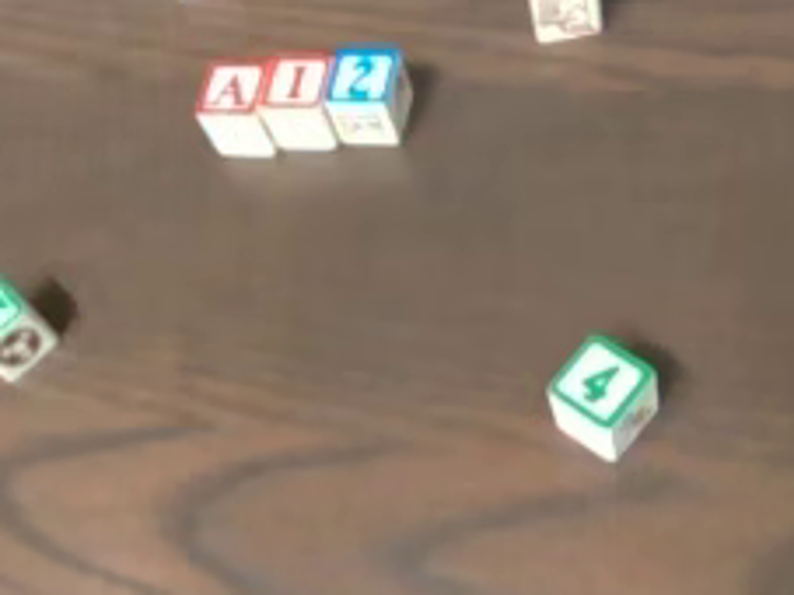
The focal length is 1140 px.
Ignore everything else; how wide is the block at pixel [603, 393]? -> ~36 mm
